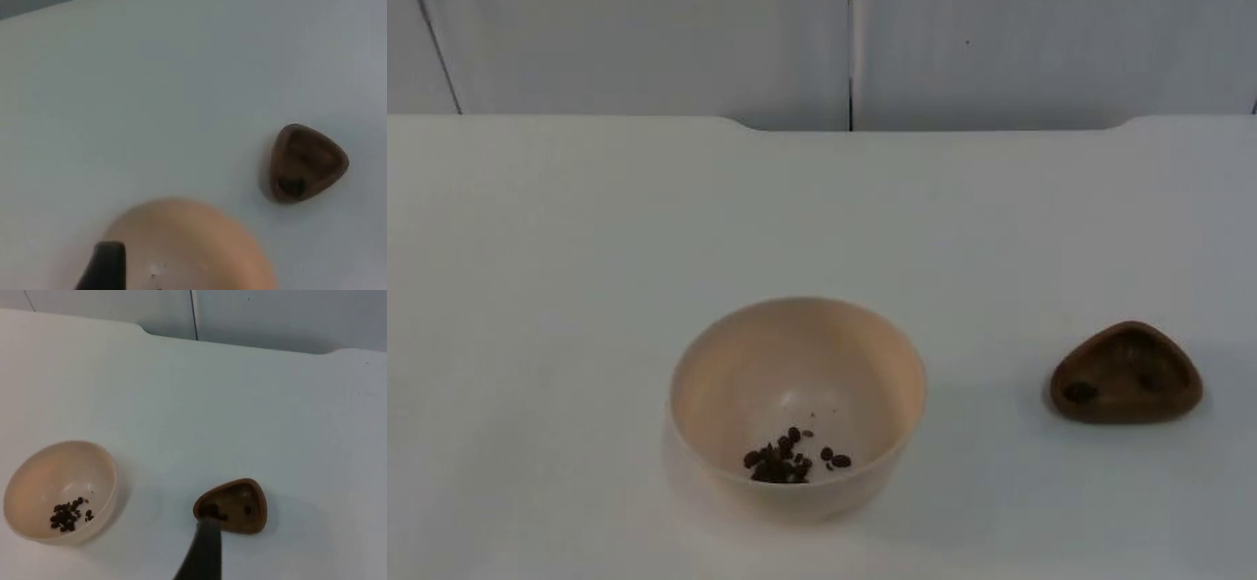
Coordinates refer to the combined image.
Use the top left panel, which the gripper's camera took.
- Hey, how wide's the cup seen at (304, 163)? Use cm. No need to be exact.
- 7 centimeters
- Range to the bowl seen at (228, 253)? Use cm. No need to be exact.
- 47 centimeters
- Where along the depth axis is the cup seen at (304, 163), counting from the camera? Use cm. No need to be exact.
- 59 centimeters
